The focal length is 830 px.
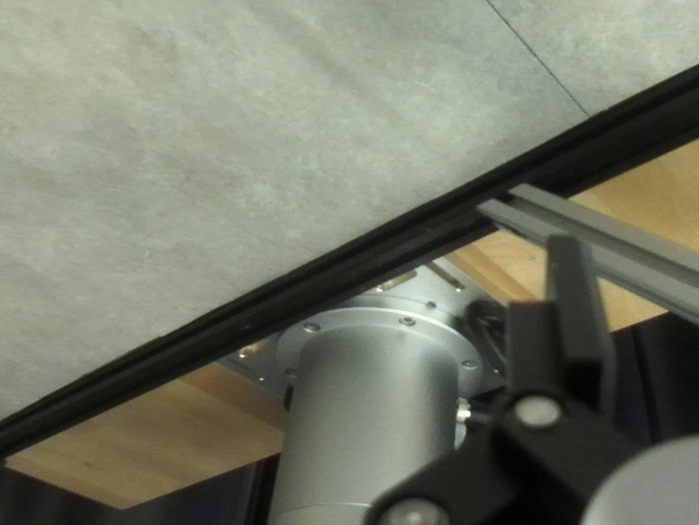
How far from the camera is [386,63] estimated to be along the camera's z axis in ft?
1.10

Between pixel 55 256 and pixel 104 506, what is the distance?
39.2 cm

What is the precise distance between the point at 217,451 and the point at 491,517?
57.0 centimetres

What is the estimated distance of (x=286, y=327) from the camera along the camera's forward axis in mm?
472

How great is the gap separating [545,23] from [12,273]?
13.09 inches

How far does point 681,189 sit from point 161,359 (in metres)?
0.32

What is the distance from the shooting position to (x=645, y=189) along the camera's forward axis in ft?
1.23

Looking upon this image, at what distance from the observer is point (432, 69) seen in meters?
0.33

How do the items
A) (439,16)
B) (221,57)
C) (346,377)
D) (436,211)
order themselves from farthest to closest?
(346,377) → (436,211) → (221,57) → (439,16)

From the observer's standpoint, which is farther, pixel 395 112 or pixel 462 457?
pixel 395 112

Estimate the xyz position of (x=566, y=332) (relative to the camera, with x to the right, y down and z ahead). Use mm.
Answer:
(32, 10, 118)

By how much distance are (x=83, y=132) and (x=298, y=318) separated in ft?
0.50

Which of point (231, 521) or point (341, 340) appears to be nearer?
point (341, 340)

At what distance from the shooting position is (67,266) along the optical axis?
477 mm

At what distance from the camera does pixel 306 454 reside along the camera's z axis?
0.43 metres

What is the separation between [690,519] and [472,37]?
0.27 metres

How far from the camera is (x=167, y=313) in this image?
0.50 meters

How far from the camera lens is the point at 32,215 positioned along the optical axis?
44.6 cm

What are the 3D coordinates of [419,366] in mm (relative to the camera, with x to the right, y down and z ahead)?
(40, 58, 460)

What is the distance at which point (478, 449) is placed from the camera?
107 mm

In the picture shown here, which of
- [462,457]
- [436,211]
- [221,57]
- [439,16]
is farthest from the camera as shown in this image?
[436,211]

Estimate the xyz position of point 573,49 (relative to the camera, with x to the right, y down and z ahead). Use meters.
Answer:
(0.088, -0.084, 0.314)

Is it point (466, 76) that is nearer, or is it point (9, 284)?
point (466, 76)
